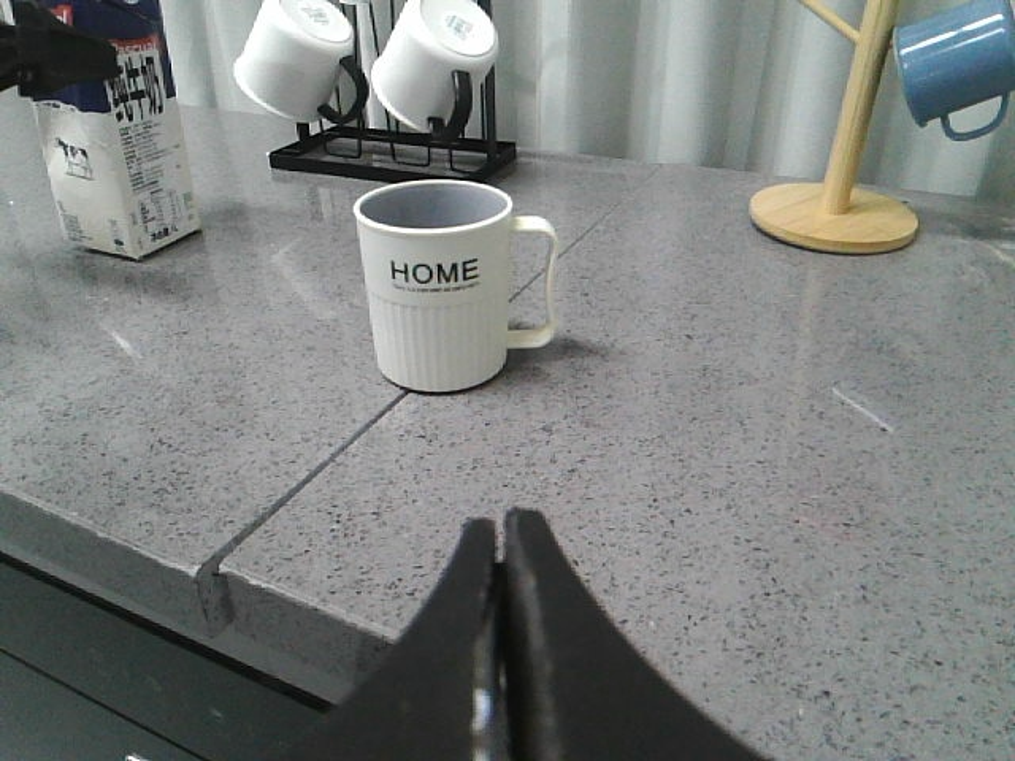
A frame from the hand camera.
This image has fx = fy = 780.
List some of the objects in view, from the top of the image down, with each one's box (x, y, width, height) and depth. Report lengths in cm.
blue mug: [894, 0, 121, 141]; 51.3 cm
wooden mug stand: [750, 0, 168, 254]; 61.2 cm
white mug: [370, 0, 128, 138]; 63.3 cm
white mug: [233, 0, 133, 122]; 69.2 cm
black metal mug rack: [268, 3, 249, 179]; 82.5 cm
white mug: [354, 179, 204, 213]; 38.0 cm

